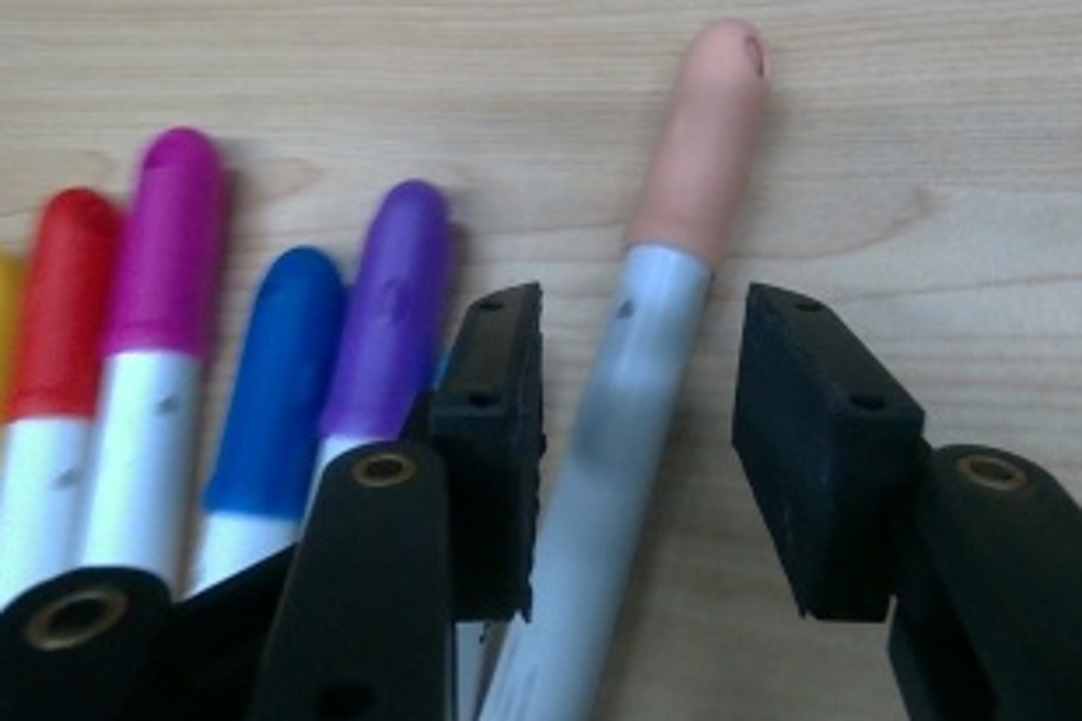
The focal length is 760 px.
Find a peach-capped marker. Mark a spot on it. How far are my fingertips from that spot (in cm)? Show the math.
Where the fingertips would meet: at (626, 362), depth ≈ 11.2 cm
Peach-capped marker: at (702, 124), depth ≈ 13.2 cm
Forward = object depth - fingertip depth = 13.2 - 11.2 = 2.0 cm
Right of the fingertips ≈ 1.5 cm
Down from the fingertips ≈ -4.0 cm
Total distance = √(forward² + right² + down²) = √(2.0² + 1.5² + (-4.0)²) = 4.7 cm
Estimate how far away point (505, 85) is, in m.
0.155
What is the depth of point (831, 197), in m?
0.136
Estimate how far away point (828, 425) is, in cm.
7.2
